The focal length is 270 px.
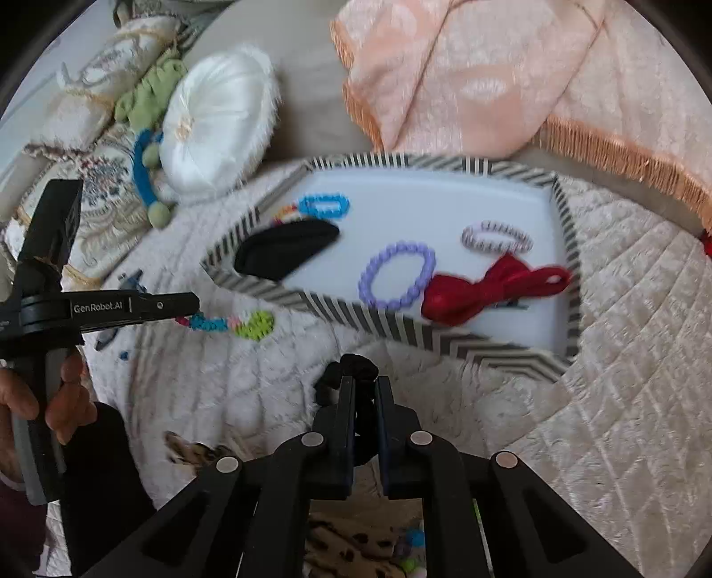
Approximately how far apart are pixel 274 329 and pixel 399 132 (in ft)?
1.19

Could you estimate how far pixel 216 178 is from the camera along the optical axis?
1.411 feet

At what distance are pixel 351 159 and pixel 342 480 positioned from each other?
1.198 ft

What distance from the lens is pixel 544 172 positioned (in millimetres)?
215

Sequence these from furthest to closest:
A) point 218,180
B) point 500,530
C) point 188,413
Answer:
point 218,180, point 188,413, point 500,530

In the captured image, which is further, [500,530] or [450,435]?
[450,435]

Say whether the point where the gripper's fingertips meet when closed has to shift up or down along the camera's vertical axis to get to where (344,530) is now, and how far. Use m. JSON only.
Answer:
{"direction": "down", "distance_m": 0.059}

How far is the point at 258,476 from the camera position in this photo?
6.2 centimetres

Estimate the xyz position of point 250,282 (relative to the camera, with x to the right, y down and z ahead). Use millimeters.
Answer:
(-89, -28, 215)

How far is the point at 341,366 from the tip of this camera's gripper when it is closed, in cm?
1.9

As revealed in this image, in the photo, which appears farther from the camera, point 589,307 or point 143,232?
point 143,232

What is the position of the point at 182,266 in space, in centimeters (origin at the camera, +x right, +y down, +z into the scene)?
(-25.9, -7.2, 34.0)

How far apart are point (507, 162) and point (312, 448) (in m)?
0.43

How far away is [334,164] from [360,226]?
14.5cm

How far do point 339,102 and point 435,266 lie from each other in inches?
16.16

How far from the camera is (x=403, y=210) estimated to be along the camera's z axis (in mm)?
274

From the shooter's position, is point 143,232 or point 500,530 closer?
point 500,530

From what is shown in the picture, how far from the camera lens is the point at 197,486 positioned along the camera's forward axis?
5.0cm

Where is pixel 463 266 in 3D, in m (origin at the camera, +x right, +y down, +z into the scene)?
(0.086, -0.040, 0.210)

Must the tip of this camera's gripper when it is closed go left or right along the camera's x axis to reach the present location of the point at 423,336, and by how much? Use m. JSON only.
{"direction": "right", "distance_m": 0.038}

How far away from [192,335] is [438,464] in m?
0.26

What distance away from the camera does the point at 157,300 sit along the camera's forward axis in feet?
0.52

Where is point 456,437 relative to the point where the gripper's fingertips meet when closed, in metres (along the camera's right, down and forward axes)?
(0.055, 0.033, 0.010)

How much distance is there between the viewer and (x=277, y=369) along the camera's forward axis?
0.644 feet

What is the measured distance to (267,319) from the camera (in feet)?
0.74

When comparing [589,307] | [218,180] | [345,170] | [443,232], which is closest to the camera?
[589,307]

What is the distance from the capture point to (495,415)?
0.461ft
